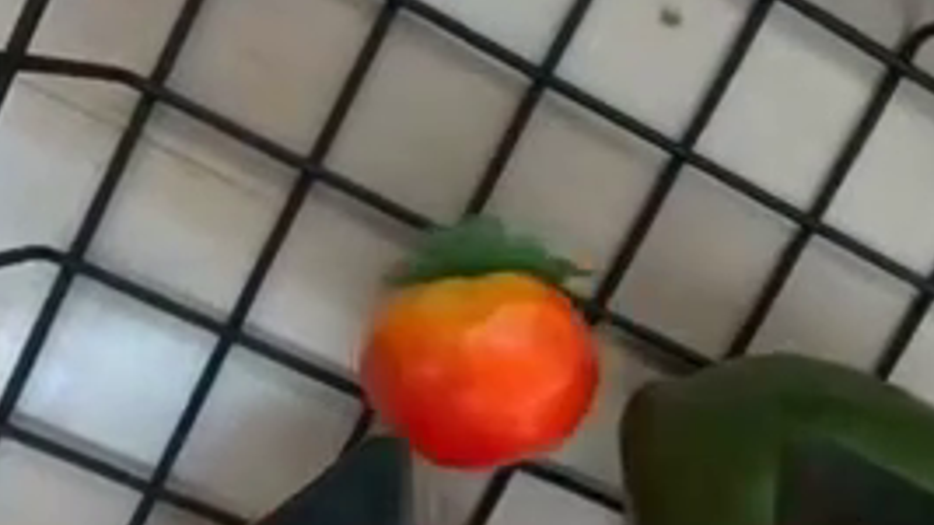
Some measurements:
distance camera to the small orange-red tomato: 6.1 inches
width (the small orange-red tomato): 1.3 inches
